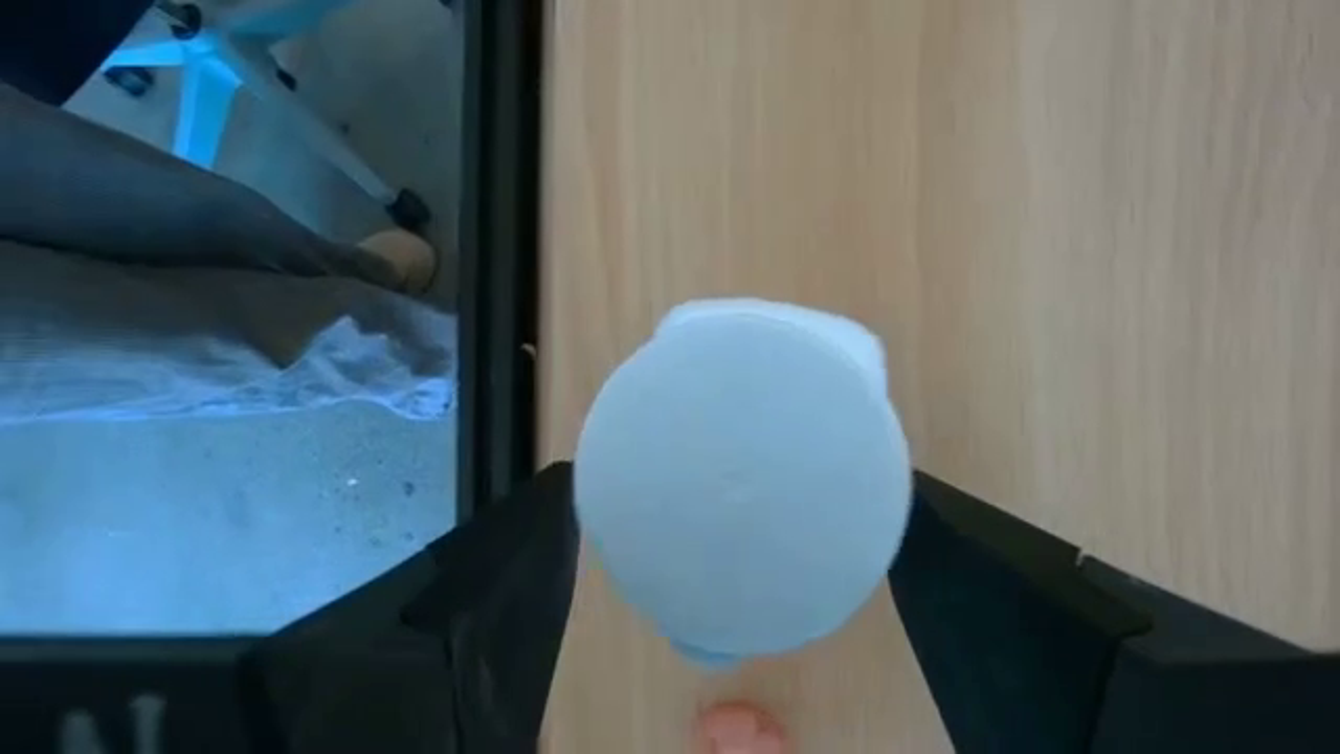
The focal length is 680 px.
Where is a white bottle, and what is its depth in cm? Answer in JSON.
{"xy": [744, 493], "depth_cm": 7.2}
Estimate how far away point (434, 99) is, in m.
1.101
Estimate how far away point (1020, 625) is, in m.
0.070
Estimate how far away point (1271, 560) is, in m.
0.135
